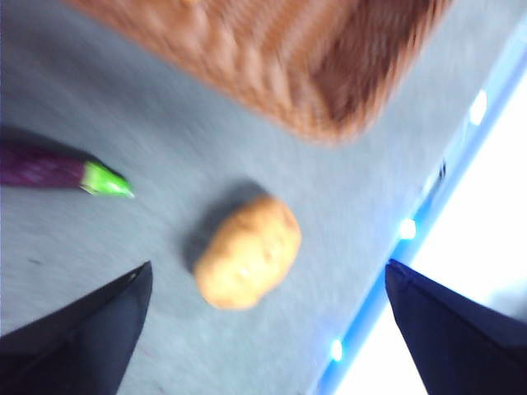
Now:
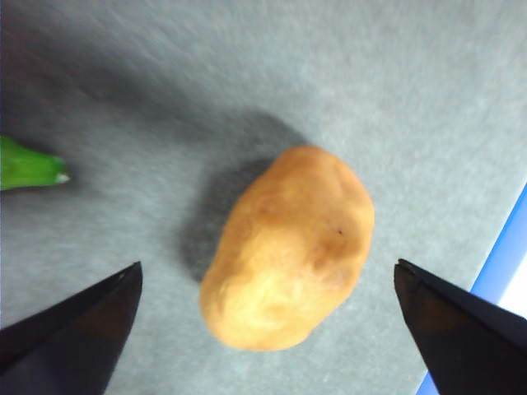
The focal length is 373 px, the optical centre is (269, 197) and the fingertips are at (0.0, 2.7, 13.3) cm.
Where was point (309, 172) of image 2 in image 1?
[269, 210]
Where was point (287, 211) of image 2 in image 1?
[255, 227]
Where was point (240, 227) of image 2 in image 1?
[229, 232]
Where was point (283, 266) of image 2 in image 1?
[249, 255]
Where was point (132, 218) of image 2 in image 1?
[159, 223]
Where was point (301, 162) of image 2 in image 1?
[265, 205]
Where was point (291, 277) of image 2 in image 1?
[252, 262]
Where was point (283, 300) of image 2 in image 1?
[246, 274]
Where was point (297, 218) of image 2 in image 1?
[260, 231]
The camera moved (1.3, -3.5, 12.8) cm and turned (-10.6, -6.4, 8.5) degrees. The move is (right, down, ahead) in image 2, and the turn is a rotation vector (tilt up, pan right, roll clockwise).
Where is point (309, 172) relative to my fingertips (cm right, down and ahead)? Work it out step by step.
In image 1: (269, 210)
Lens distortion: small
Corrected for the turn = (269, 210) rotated by (10.6, 6.4, -8.5) degrees = (308, 137)
Disparity in y = 137 − 172 = -35 px
Pixels from centre = 137 − 197 = -60 px
Depth = (focal length × move down − pixels from centre × move ahead) / disparity = (373 × (-3.5) − (-60) × 12.8) / (-35) = (-1305.5 − (-768)) / (-35) = -537.5 / (-35) = 15.4 cm
Right of the camera = (x − centre x) × depth / focal length = (309 − 269) × 15.4 / 373 = 1.7 cm
Down from the camera = (y − centre y) × depth / focal length = (172 − 197) × 15.4 / 373 = -1.0 cm
From the fingertips = (right, down, depth) − fingertips = (1.7, -1.0, 15.4) − (0.0, 2.7, 13.3) = (1.7, -3.7, 2.1) cm
Between the fingers? no
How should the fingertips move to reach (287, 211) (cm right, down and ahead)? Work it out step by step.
In image 1: (255, 227)
Lens distortion: small
Corrected for the turn = (255, 227) rotated by (10.6, 6.4, -8.5) degrees = (296, 157)
Disparity in y = 157 − 211 = -54 px
Pixels from centre = 157 − 197 = -40 px
Depth = (focal length × move down − pixels from centre × move ahead) / disparity = (373 × (-3.5) − (-40) × 12.8) / (-54) = (-1305.5 − (-512)) / (-54) = -793.5 / (-54) = 14.7 cm
Right of the camera = (x − centre x) × depth / focal length = (287 − 269) × 14.7 / 373 = 0.7 cm
Down from the camera = (y − centre y) × depth / focal length = (211 − 197) × 14.7 / 373 = 0.6 cm
From the fingertips = (right, down, depth) − fingertips = (0.7, 0.6, 14.7) − (0.0, 2.7, 13.3) = (0.7, -2.1, 1.4) cm
Between the fingers? no
